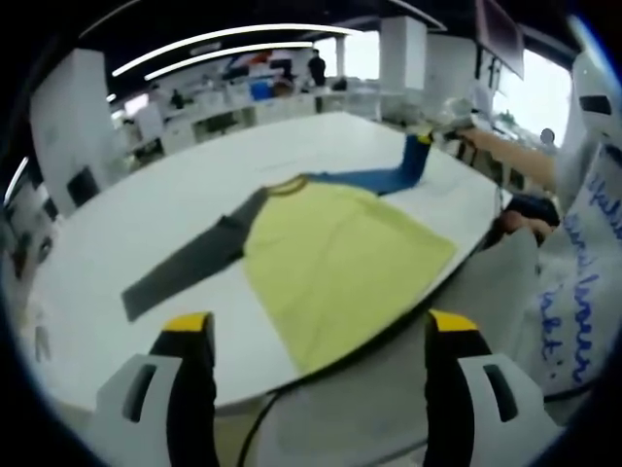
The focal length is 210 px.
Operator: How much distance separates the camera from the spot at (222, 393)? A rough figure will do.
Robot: I'd say 19 centimeters.
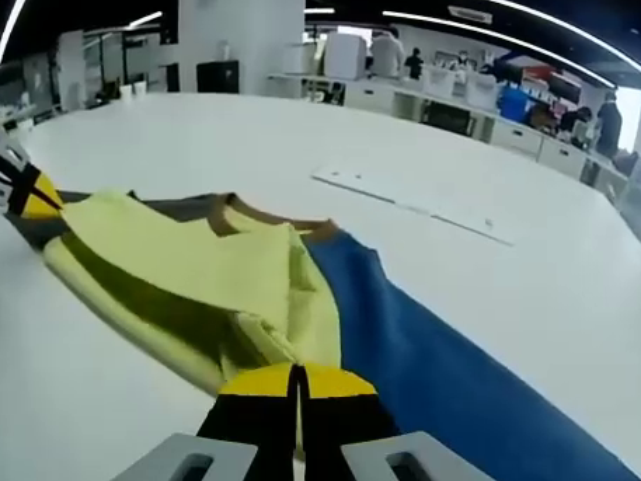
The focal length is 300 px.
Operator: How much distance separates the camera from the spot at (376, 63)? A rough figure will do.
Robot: I'd say 345 centimeters.
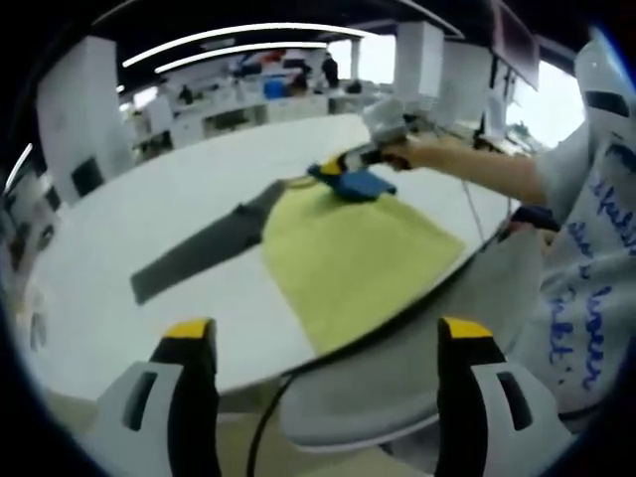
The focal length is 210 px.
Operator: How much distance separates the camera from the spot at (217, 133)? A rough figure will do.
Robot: I'd say 276 centimeters.
